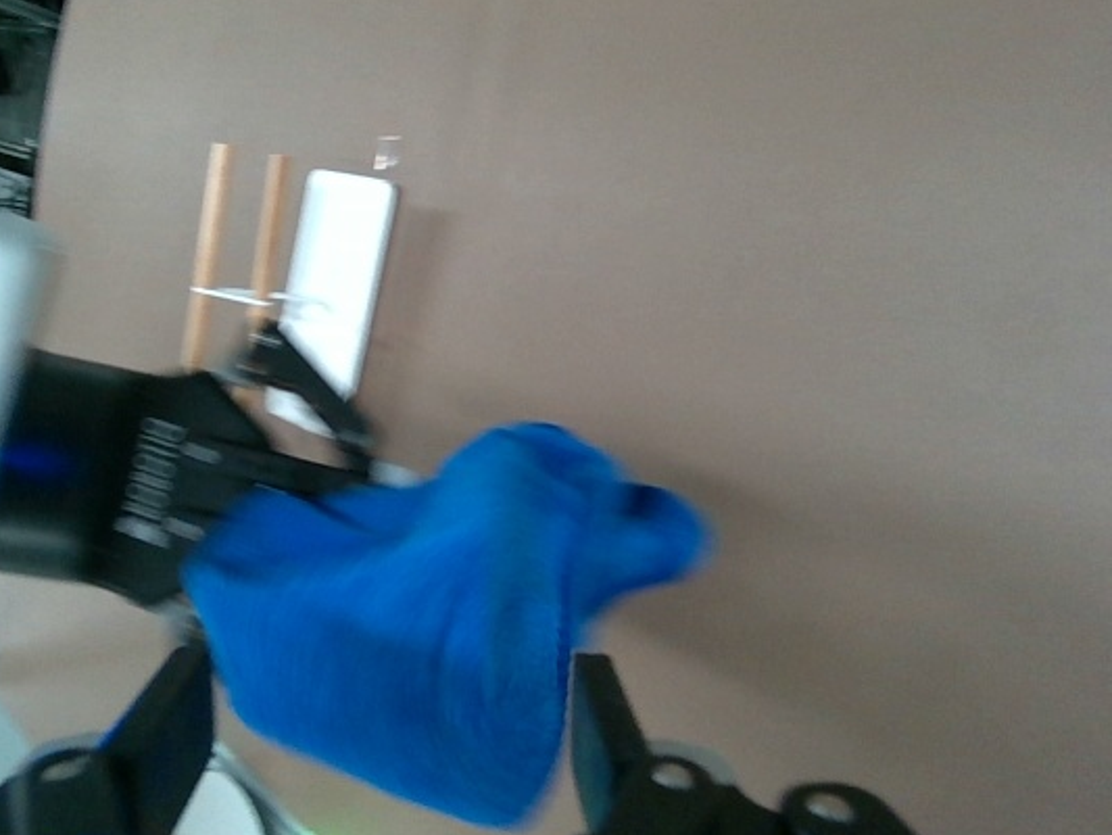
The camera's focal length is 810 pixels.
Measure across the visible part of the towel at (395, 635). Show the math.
Actual size ≈ 9.8 cm
Edge pixels: (313, 758), (538, 424)
Apparent size = sqrt((538 - 313)^2 + (758 - 424)^2) = 403 px
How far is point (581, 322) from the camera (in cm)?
59.2
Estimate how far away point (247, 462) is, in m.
0.230
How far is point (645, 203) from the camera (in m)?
0.562
